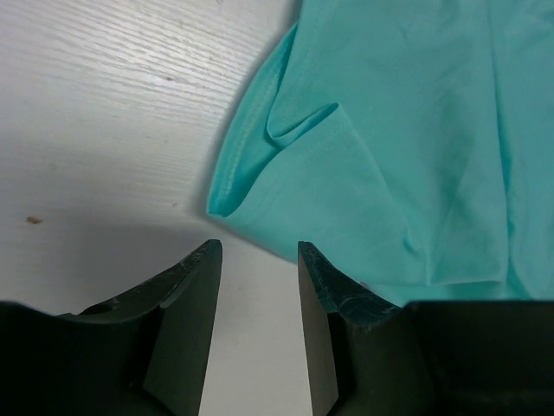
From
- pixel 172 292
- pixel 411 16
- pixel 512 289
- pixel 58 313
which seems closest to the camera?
pixel 172 292

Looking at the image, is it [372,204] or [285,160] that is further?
[372,204]

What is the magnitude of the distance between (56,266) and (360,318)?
17.7cm

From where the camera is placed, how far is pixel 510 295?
0.34 meters

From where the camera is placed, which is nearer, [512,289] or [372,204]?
[372,204]

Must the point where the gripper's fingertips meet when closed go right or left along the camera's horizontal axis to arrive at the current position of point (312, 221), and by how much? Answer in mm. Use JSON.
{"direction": "right", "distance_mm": 35}

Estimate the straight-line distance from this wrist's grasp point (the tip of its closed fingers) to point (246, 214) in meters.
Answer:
0.06

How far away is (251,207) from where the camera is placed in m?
0.21

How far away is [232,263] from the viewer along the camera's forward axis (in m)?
0.23

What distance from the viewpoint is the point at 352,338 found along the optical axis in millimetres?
50

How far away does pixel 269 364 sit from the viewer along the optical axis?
26.0 centimetres

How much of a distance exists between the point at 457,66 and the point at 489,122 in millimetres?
51

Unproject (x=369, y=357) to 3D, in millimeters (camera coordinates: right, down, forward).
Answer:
(15, 22, 50)

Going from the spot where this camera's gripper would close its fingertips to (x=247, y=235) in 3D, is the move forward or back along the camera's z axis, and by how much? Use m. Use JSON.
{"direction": "forward", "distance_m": 0.068}

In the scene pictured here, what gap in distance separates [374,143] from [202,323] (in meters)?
0.18

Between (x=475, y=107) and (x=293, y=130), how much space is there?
5.66 inches

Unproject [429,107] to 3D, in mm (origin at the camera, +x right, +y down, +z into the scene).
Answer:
(118, -77, 249)

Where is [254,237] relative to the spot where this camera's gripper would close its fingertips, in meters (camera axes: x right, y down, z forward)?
(-0.005, 0.000, 0.070)

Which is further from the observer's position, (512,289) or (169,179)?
(512,289)

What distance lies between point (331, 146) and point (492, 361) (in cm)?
20.8

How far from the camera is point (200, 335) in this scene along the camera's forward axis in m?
0.11

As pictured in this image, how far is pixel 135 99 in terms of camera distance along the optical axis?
0.18 metres

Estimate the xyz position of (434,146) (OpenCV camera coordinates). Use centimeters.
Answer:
(12.6, -5.0, 26.0)

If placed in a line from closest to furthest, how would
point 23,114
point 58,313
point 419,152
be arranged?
point 23,114, point 58,313, point 419,152

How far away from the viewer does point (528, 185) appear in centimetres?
32.9

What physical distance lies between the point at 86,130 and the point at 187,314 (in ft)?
0.42

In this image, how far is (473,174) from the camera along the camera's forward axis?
0.860 feet
